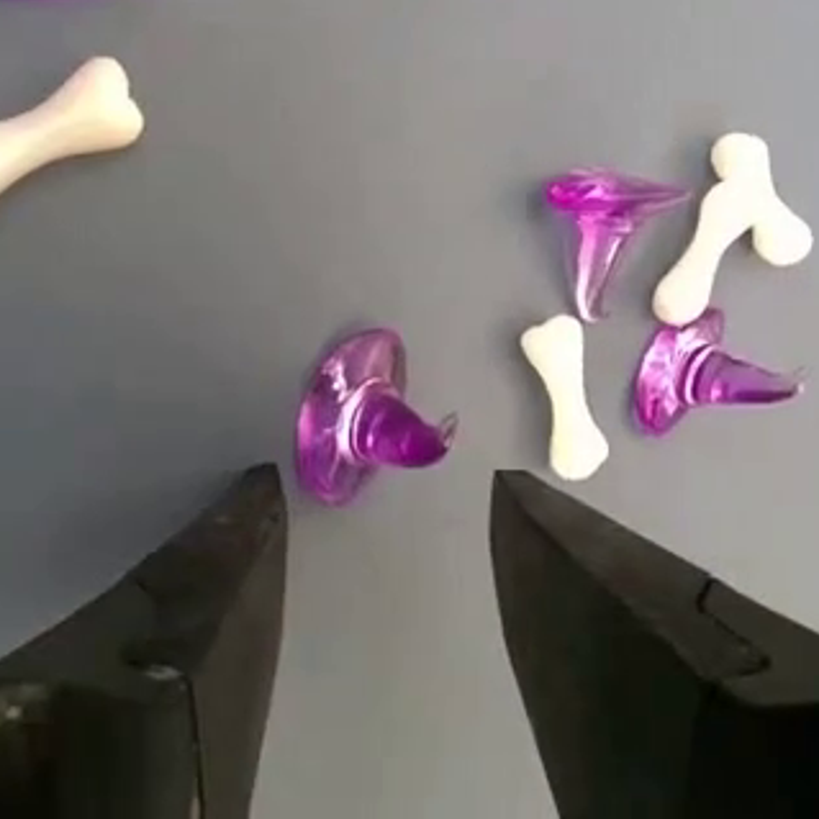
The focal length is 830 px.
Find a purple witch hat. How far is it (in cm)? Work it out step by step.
Location: (360, 417)
Endpoints: (331, 348), (381, 466)
Apparent size = sqrt((381 - 331)^2 + (466 - 348)^2) = 128 px
Physical size: about 1.8 cm
Depth = focal length * physical size / apparent size = 830 * 1.8 / 128 = 11.7 cm
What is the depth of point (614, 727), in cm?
7.0
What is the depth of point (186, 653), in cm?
6.1
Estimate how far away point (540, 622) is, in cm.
8.6
